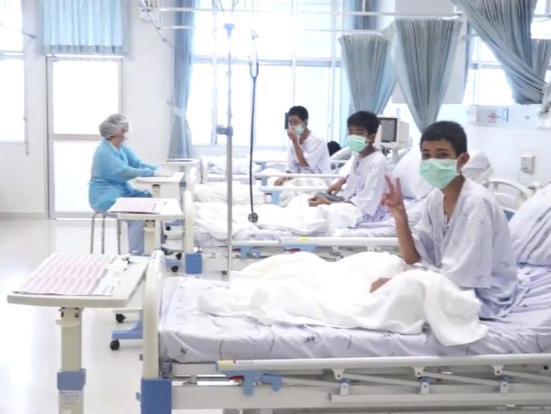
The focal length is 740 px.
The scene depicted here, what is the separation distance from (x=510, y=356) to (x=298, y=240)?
1.87m

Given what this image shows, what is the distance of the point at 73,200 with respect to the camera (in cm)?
917

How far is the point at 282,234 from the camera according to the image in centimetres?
411

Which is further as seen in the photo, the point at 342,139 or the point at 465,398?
the point at 342,139

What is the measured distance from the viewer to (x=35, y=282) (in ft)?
6.99

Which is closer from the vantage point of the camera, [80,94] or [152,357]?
[152,357]

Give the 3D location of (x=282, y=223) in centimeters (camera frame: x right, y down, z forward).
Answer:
(4, 9, 426)

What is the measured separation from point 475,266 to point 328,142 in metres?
6.04

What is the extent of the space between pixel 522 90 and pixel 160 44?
5.04 metres

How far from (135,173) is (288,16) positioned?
3.99m

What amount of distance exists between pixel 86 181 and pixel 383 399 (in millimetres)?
7419

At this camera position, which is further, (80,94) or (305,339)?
(80,94)

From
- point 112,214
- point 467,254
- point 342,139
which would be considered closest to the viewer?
point 467,254

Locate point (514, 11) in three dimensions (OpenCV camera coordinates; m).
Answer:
(1.58, -1.29, 4.89)

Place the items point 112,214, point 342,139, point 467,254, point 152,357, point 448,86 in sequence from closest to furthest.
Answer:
1. point 152,357
2. point 467,254
3. point 112,214
4. point 448,86
5. point 342,139

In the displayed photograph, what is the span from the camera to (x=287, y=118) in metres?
6.79

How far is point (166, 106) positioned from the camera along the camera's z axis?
8908 millimetres

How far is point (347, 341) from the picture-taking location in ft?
7.66

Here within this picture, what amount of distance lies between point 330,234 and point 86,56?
5473mm

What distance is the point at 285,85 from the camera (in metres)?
9.12

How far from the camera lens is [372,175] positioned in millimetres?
4746

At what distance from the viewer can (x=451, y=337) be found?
2.30 meters

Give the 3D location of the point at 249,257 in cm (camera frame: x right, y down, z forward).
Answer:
(-15, 28, 409)
